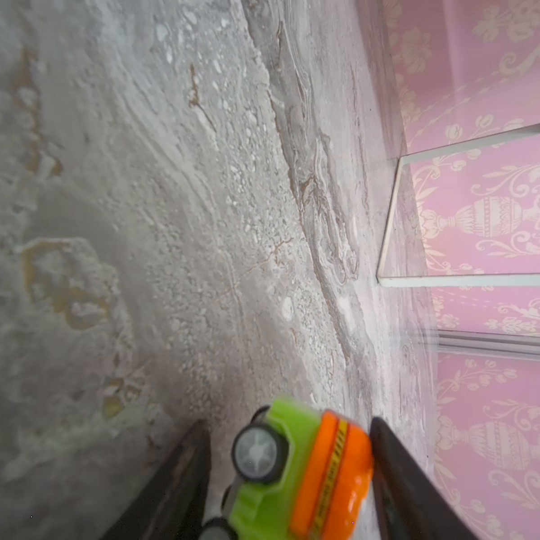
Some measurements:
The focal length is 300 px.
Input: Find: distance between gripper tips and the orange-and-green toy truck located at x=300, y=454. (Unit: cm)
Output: 1.9 centimeters.
